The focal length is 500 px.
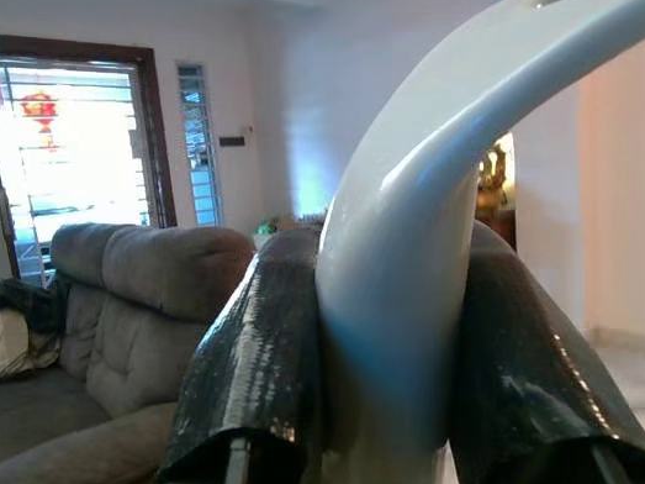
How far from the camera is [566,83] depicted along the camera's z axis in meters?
0.07

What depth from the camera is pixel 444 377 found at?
0.07m

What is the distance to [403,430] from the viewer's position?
0.240 ft

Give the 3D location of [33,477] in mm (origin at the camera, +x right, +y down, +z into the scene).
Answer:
(-526, 428, 901)

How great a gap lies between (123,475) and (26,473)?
0.17 meters

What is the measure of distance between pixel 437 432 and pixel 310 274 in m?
0.03

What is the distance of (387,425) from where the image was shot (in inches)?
2.86

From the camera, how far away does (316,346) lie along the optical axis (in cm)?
6.7

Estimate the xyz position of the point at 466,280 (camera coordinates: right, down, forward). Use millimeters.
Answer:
(21, 6, 72)

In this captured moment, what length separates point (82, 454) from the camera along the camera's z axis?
954 millimetres

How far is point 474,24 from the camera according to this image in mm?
71

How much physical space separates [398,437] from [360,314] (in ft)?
0.07

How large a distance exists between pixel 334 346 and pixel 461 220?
2.4 centimetres

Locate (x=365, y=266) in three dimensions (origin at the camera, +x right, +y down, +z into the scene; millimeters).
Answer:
(5, 3, 62)

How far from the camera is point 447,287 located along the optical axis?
2.48 inches

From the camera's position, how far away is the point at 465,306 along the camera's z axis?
71 millimetres
